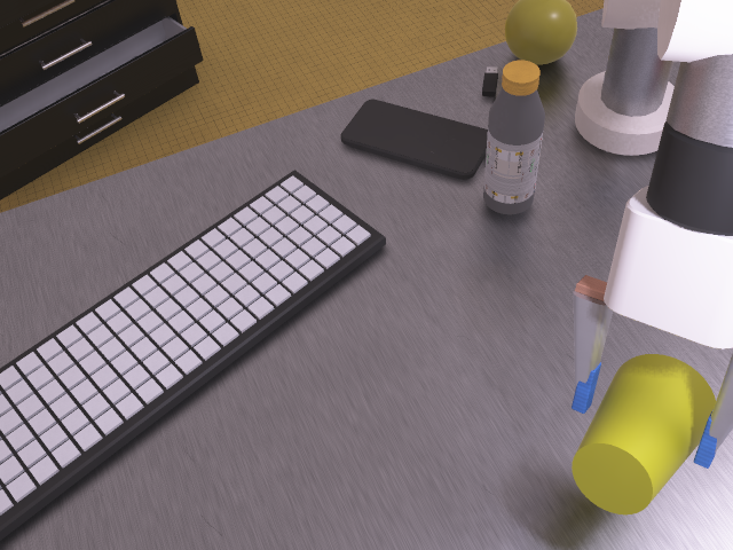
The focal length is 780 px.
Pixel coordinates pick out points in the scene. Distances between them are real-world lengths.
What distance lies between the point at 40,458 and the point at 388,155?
0.425 metres

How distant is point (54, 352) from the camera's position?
654 millimetres

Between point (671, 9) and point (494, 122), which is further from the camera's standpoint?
point (494, 122)

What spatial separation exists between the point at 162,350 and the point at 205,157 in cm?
24.8

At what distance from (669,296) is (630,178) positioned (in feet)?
1.240

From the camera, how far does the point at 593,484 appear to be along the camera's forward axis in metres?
0.455

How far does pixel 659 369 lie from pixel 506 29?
48.9 cm

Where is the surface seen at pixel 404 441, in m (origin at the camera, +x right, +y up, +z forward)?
(0.029, -0.128, 0.600)

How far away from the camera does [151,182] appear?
2.620 feet

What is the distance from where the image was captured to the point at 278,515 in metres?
0.570

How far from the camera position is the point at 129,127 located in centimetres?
228.2

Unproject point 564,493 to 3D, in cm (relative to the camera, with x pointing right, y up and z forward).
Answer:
(14.3, -15.8, 56.6)

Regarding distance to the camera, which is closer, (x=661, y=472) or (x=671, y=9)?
(x=671, y=9)

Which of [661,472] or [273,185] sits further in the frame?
[273,185]

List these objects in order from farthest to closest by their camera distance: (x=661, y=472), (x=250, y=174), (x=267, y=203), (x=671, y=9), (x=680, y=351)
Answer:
(x=250, y=174)
(x=267, y=203)
(x=680, y=351)
(x=661, y=472)
(x=671, y=9)

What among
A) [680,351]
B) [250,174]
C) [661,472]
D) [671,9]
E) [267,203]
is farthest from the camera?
[250,174]

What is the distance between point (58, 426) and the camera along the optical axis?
609 mm

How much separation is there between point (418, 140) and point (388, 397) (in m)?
0.294

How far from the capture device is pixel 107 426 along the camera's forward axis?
1.988 feet

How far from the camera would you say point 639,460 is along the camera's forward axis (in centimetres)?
43.1

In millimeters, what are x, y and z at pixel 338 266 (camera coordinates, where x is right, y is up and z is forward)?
(-25, 8, 694)

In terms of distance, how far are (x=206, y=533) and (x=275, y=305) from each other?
7.72 inches

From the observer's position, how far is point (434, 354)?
647 mm
